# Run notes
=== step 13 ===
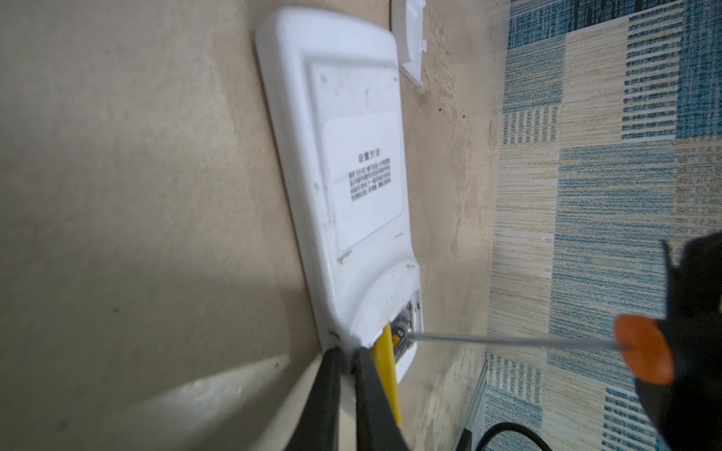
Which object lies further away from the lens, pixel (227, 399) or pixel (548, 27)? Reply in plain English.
Pixel (548, 27) is farther.
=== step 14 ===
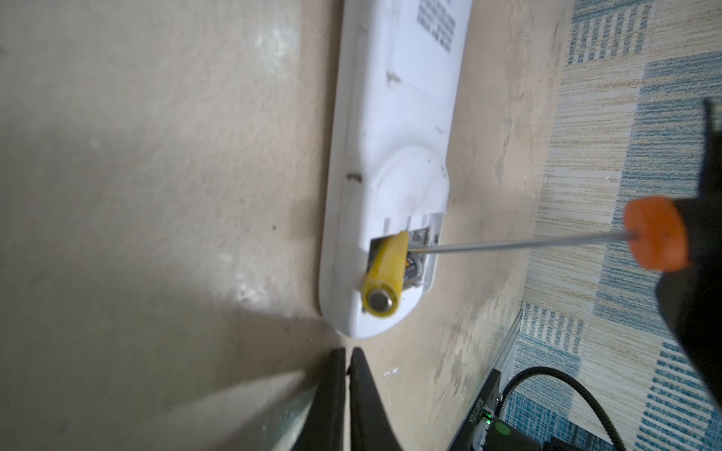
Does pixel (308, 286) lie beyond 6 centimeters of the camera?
Yes
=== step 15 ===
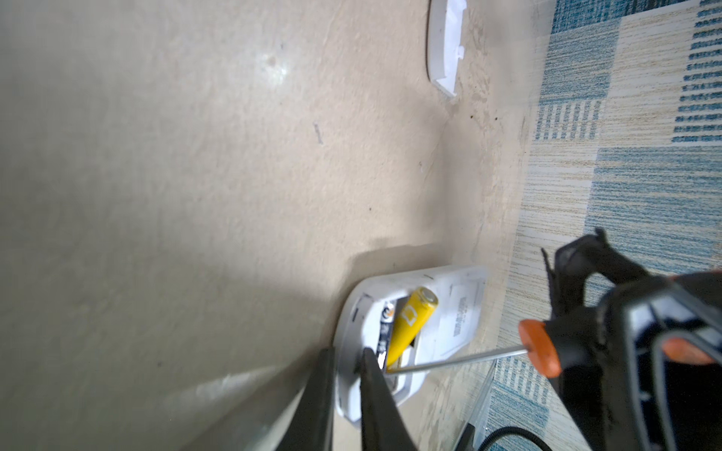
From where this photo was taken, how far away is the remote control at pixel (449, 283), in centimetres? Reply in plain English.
Looks like 13.1 centimeters.
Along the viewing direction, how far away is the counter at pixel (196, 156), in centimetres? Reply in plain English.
Somewhere near 5.6 centimeters.
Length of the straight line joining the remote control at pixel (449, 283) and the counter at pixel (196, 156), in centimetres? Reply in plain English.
Around 12.3 centimeters, point to point.
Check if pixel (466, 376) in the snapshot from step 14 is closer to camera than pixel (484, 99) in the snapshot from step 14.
No
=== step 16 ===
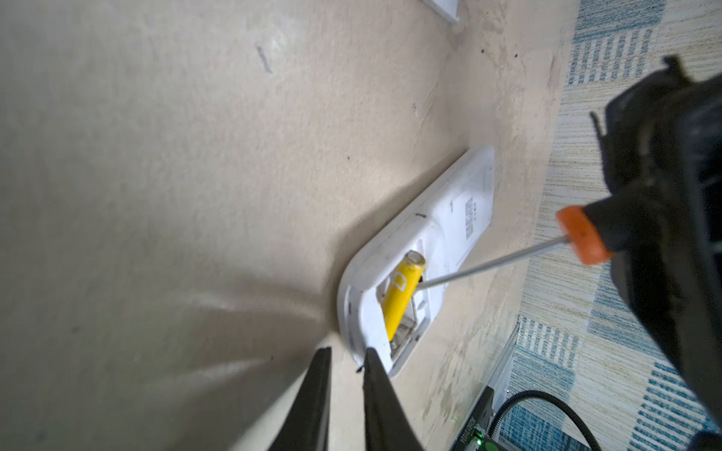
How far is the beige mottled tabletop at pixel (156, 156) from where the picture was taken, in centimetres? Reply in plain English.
Maybe 5.4 centimeters.
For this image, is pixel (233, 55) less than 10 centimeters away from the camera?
Yes
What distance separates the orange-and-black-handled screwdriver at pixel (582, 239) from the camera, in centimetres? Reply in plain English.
The camera is 8.0 centimeters from the orange-and-black-handled screwdriver at pixel (582, 239).
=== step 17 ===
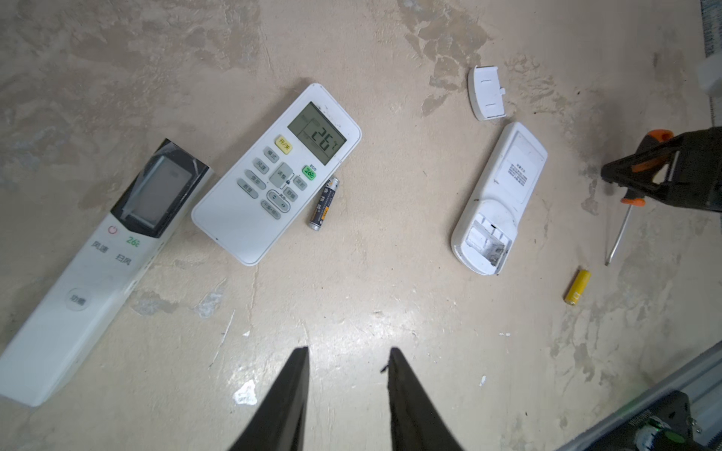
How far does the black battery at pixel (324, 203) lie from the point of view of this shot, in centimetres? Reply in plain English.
That's 20.0 centimeters.
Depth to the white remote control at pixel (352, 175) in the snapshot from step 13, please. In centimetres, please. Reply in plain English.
The depth is 8.5 centimeters.
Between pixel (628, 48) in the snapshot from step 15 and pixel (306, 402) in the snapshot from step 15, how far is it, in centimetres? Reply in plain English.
Just about 70.2 centimeters.
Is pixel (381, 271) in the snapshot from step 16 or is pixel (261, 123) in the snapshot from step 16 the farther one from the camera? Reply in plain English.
Pixel (381, 271) in the snapshot from step 16 is deeper.
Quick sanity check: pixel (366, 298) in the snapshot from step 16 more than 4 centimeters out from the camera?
Yes
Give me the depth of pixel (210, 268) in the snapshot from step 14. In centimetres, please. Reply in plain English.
I'd estimate 5.9 centimeters.
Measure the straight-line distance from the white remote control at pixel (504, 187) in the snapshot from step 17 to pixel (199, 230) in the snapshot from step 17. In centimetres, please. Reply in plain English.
I get 27.1 centimeters.
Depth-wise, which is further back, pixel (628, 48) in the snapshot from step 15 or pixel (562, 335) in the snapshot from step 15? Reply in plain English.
Pixel (628, 48) in the snapshot from step 15 sits farther back.
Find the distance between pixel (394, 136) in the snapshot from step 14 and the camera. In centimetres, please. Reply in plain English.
It's roughly 7.4 centimeters from the lens.
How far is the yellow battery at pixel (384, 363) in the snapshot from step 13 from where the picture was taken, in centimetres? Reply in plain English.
About 9.7 centimeters from the camera.
